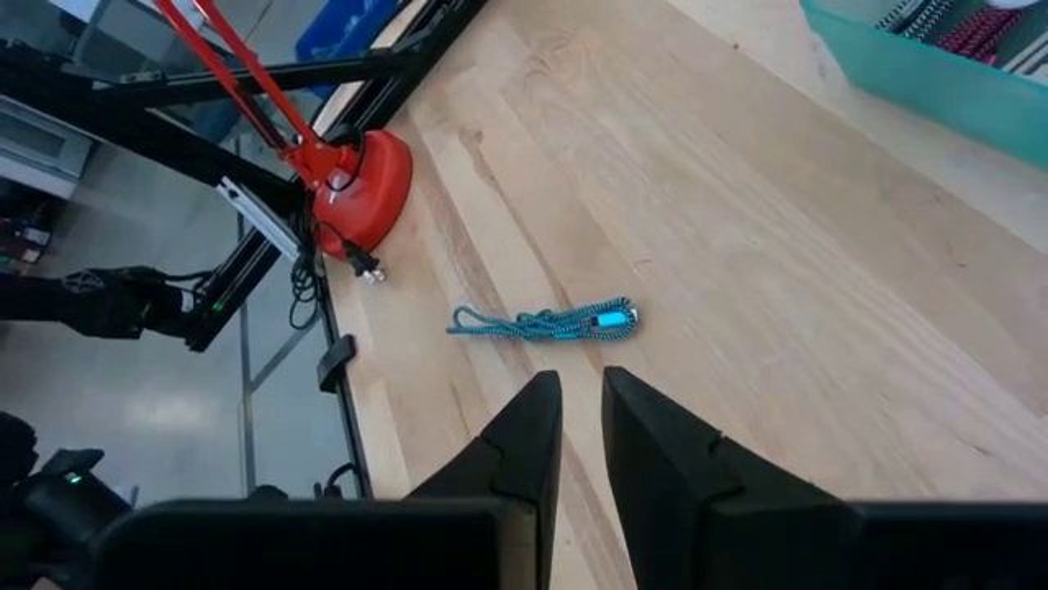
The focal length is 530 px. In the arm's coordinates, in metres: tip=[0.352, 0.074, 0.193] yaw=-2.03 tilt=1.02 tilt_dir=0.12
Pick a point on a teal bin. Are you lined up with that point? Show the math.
Teal bin: at (984, 100)
Where the gripper would land, going straight down: (831, 474)
Error right in the image: about 0.097 m
Error up in the image: about 0.138 m
Image right, in the arm's axes = (cos(yaw), sin(yaw)) = (cos(-2.03), sin(-2.03)) = (-0.443, -0.896)
Image up, in the arm's axes = (-sin(yaw), cos(yaw)) = (0.896, -0.443)
Move = error right * image right + error up * image up = 0.097 * (-0.443, -0.896) + 0.138 * (0.896, -0.443) = (0.081, -0.148) m
Target = tip + move = (0.352, 0.074) + (0.081, -0.148) = (0.433, -0.074) m
Distance to move = sqrt(0.081^2 + (-0.148)^2) = 0.169 m
Lined up (within 0.02 m)? 0.169 >= 0.02, so no
